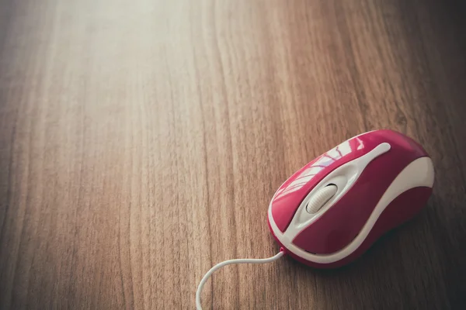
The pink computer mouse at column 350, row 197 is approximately 0.05 m in width.
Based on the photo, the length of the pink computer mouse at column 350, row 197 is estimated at 0.09 m.
